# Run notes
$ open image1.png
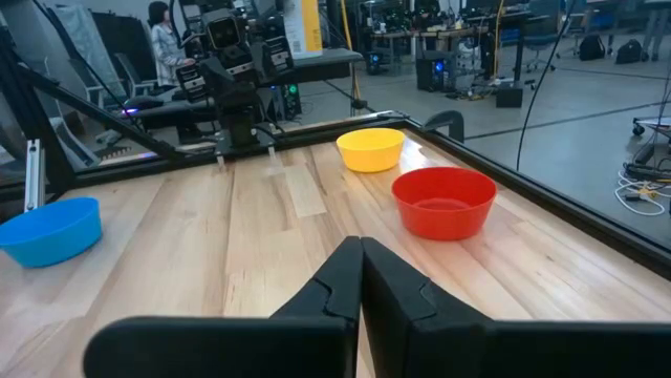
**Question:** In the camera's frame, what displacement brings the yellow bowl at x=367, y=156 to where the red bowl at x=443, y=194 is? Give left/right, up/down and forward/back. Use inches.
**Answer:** Right by 3.5 in, then down by 2.4 in, then back by 4.6 in.

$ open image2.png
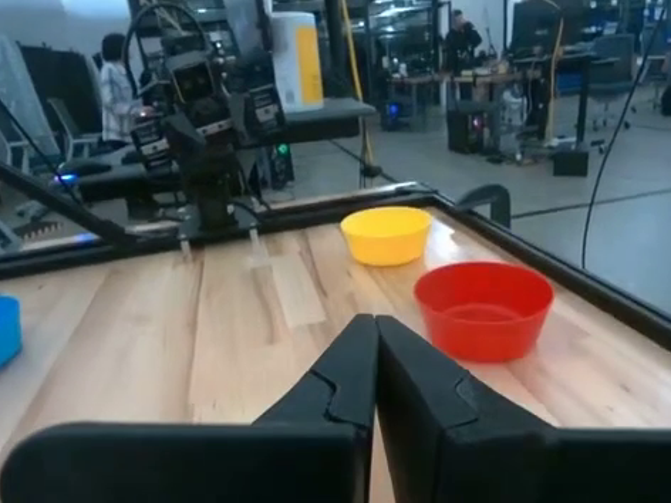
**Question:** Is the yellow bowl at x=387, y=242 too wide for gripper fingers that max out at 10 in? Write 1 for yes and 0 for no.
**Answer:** 0

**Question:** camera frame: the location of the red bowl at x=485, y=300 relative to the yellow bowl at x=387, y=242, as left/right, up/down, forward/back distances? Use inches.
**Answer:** Right by 3.3 in, then down by 2.4 in, then back by 4.5 in.

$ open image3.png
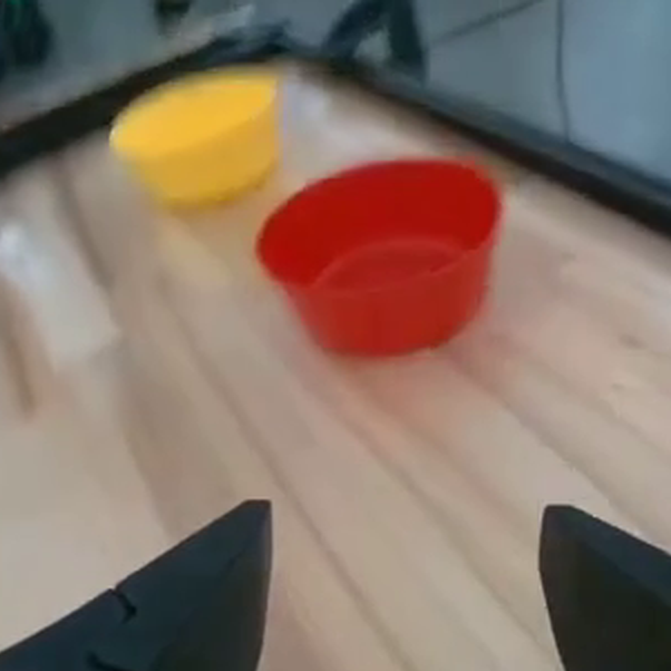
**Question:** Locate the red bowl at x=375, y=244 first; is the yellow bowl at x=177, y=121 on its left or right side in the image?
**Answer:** Left.

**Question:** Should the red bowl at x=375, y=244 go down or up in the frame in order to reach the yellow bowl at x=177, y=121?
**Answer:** Up.

